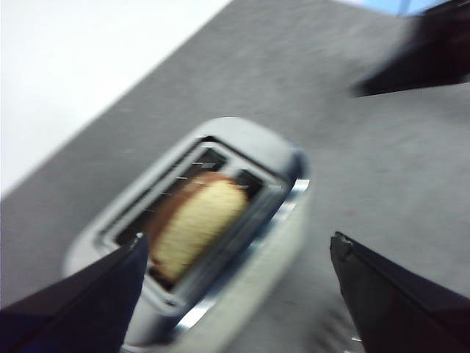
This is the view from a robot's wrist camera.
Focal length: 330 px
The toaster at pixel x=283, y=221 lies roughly 0.20 m from the fingertips.
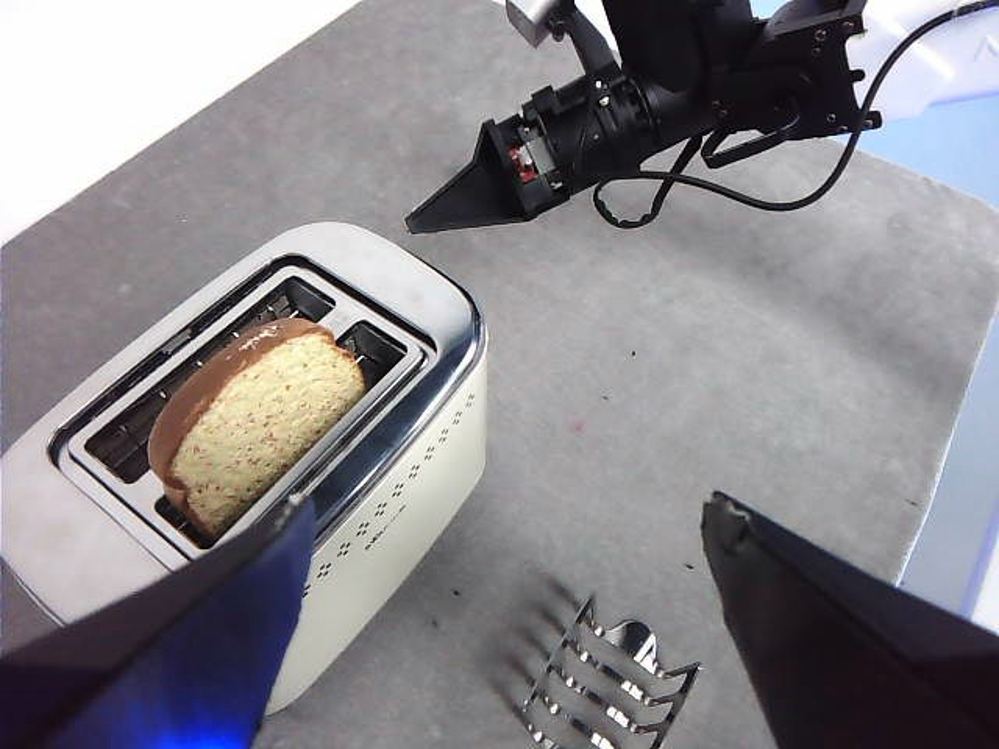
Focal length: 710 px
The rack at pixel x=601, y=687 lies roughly 0.38 m from the fingertips.
